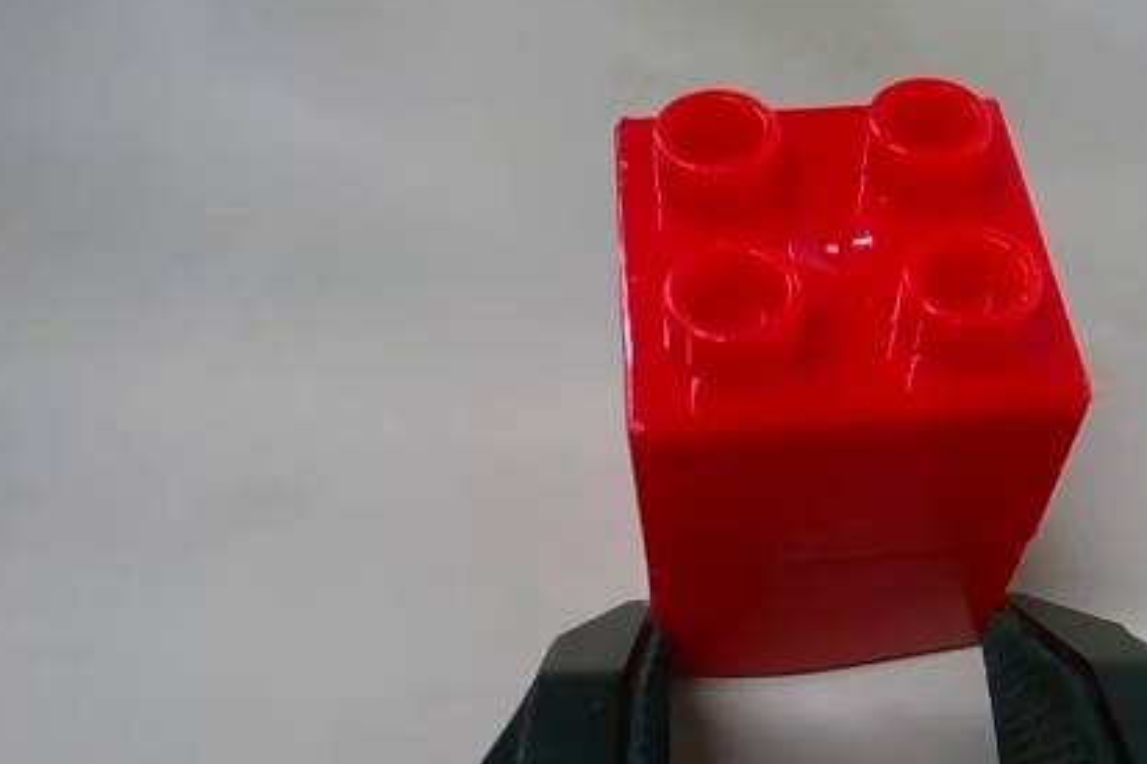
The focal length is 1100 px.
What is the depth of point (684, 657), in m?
0.090
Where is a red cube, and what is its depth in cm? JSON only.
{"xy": [859, 387], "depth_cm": 7.3}
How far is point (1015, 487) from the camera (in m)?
0.080
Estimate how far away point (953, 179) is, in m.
0.082
